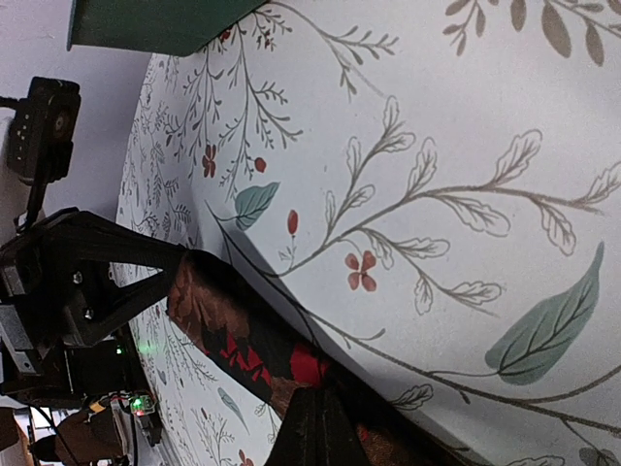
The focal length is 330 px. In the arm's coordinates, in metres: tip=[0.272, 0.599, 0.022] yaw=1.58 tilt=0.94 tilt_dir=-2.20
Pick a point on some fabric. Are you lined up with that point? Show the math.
Fabric: at (406, 180)
Where the gripper would land if it went straight down: (333, 394)
Offset right in the image: about 0.029 m
Offset up in the image: about 0.064 m
Image right, in the arm's axes = (cos(yaw), sin(yaw)) = (cos(1.58), sin(1.58)) = (-0.009, 1.000)
Image up, in the arm's axes = (-sin(yaw), cos(yaw)) = (-1.000, -0.009)
Move = offset right * image right + offset up * image up = 0.029 * (-0.009, 1.000) + 0.064 * (-1.000, -0.009) = (-0.064, 0.028) m
New position = tip + move = (0.272, 0.599) + (-0.064, 0.028) = (0.208, 0.627) m
Distance to move = sqrt((-0.064)^2 + 0.028^2) = 0.070 m
Lined up (within 0.02 m)? 0.070 >= 0.02, so no
